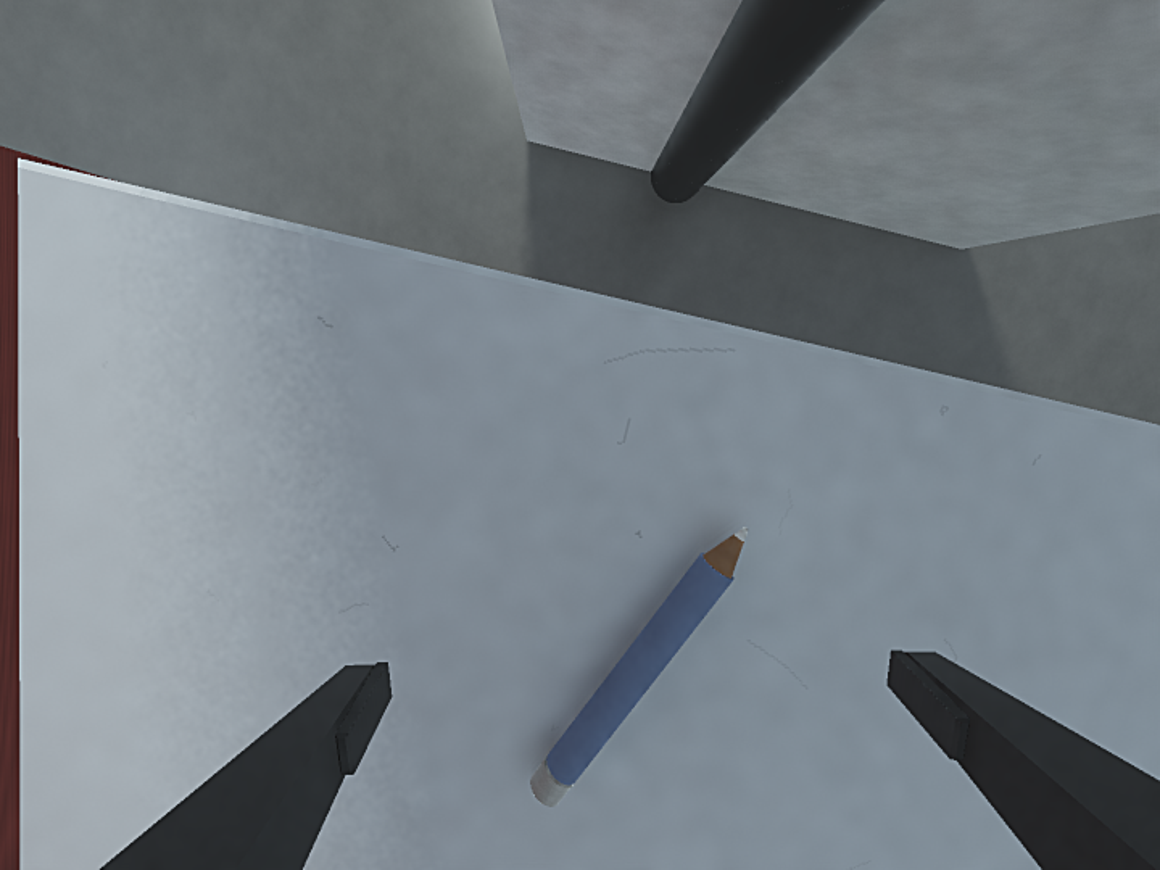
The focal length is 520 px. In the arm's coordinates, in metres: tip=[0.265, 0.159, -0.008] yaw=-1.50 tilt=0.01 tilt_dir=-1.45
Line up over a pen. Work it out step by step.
Pen: at (637, 669)
Going straight down, the gripper lands at: (617, 555)
Error right in the picture ~ 0.004 m
Error up in the picture ~ -0.027 m
Picture right, in the arm's axes = (cos(yaw), sin(yaw)) = (cos(-1.50), sin(-1.50)) = (0.071, -0.997)
Picture up, in the arm's axes = (-sin(yaw), cos(yaw)) = (0.997, 0.071)
Move = error right * picture right + error up * picture up = 0.004 * (0.071, -0.997) + (-0.027) * (0.997, 0.071) = (-0.027, -0.006) m
Target = tip + move = (0.265, 0.159) + (-0.027, -0.006) = (0.238, 0.153) m
Distance to move = sqrt((-0.027)**2 + (-0.006)**2) = 0.028 m
Already lined up (within 0.02 m)? 0.028 >= 0.02, so no
